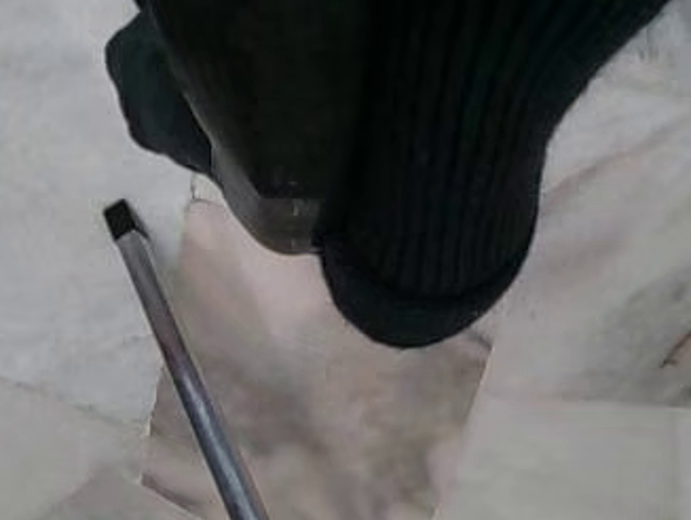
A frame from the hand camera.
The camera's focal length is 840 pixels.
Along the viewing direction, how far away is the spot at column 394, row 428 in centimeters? 82.6 cm.
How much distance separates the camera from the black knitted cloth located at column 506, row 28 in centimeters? 6.4 cm.
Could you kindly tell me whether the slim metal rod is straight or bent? The metal rod looks straight.
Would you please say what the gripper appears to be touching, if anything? The gripper's dark jaw is against a piece of black ribbed fabric that looks like a sock.
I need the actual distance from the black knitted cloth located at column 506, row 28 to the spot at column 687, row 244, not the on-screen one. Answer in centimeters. 81.6 cm.
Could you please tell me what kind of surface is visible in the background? It is a pale floor of marble-like tiles in white, grey and pinkish tones.
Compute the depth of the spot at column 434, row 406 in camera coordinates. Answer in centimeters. 82.6 cm.
